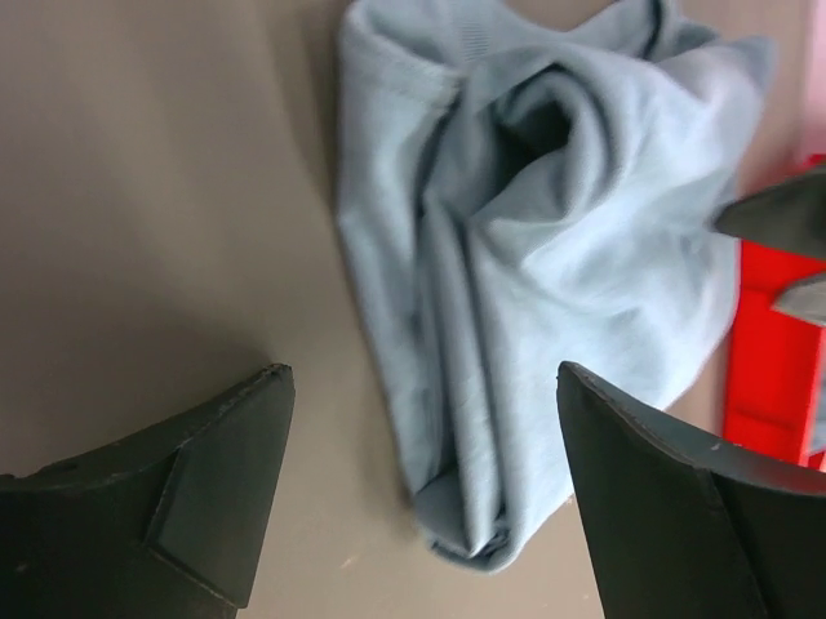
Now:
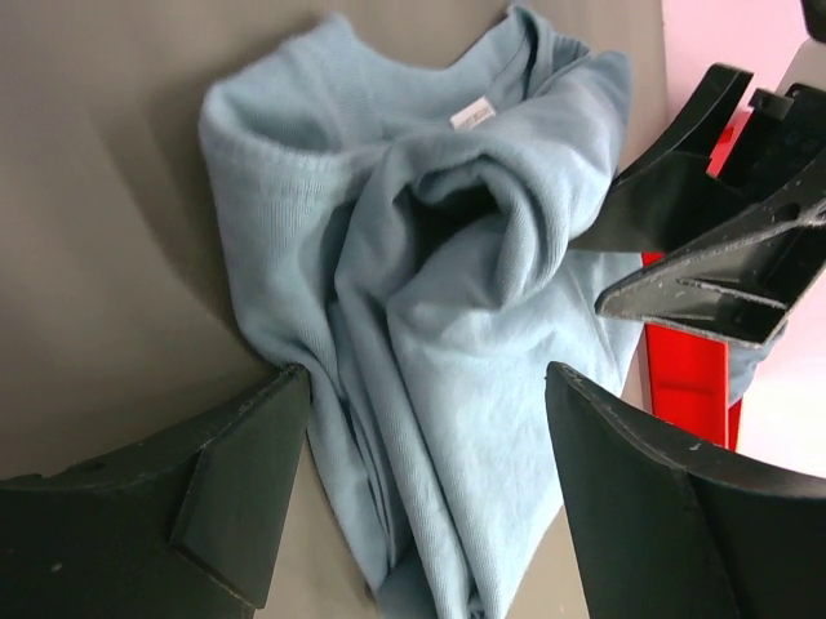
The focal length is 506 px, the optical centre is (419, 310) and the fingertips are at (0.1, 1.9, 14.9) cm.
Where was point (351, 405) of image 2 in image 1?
[421, 311]
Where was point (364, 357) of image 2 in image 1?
[439, 270]
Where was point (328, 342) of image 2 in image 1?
[411, 248]
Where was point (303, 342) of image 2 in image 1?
[389, 244]
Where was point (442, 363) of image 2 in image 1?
[517, 292]
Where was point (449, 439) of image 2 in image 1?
[509, 359]
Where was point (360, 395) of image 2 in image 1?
[430, 304]
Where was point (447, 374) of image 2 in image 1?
[520, 303]
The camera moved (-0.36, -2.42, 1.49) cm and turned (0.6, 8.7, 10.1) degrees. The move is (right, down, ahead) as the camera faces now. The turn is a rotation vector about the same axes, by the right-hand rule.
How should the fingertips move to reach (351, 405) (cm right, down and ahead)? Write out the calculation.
In image 1: (421, 311)
Lens distortion: small
Corrected for the turn = (421, 311) rotated by (-0.6, -8.7, -10.1) degrees = (345, 323)
Disparity in y = 323 - 405 = -82 px
Pixels from centre = 323 - 310 = 13 px
Depth = (focal length · move down - pixels from centre · move ahead) / disparity = (506 · (-2.42) - 13 · 1.49) / (-82) = (-1224.52 - 19.37) / (-82) = -1243.89 / (-82) = 15.2 cm
Right of the camera = (x - centre x) · depth / focal length = (351 - 419) · 15.2 / 506 = -2.0 cm
Down from the camera = (y - centre y) · depth / focal length = (405 - 310) · 15.2 / 506 = 2.9 cm
Offset = (right, down, depth) - fingertips = (-2.0, 2.9, 15.2) - (0.1, 1.9, 14.9) = (-2.1, 1.0, 0.3) cm
Between the fingers? maybe
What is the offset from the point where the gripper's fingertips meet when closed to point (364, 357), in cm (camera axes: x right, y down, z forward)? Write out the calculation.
In image 1: (439, 270)
Lens distortion: small
Corrected for the turn = (439, 270) rotated by (-0.6, -8.7, -10.1) degrees = (355, 279)
Disparity in y = 279 - 357 = -78 px
Pixels from centre = 279 - 310 = -31 px
Depth = (focal length · move down - pixels from centre · move ahead) / disparity = (506 · (-2.42) - (-31) · 1.49) / (-78) = (-1224.52 - (-46.19)) / (-78) = -1178.33 / (-78) = 15.1 cm
Right of the camera = (x - centre x) · depth / focal length = (364 - 419) · 15.1 / 506 = -1.6 cm
Down from the camera = (y - centre y) · depth / focal length = (357 - 310) · 15.1 / 506 = 1.4 cm
Offset = (right, down, depth) - fingertips = (-1.6, 1.4, 15.1) - (0.1, 1.9, 14.9) = (-1.7, -0.5, 0.2) cm
Between the fingers? yes
